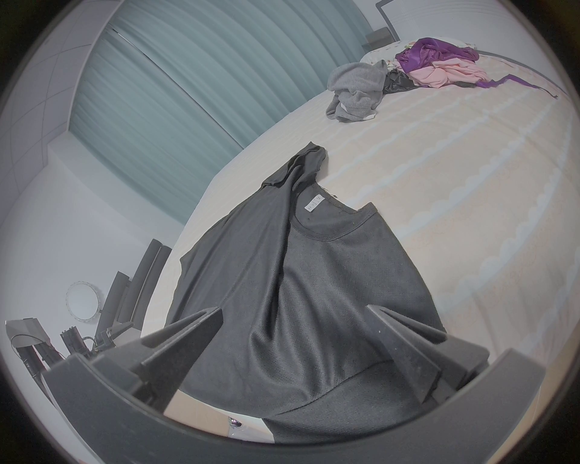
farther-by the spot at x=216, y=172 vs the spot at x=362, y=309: 60.4 inches
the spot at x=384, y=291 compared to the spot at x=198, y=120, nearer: the spot at x=384, y=291
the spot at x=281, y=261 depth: 8.1 inches
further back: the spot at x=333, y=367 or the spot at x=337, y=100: the spot at x=337, y=100
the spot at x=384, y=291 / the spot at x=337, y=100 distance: 20.2 inches
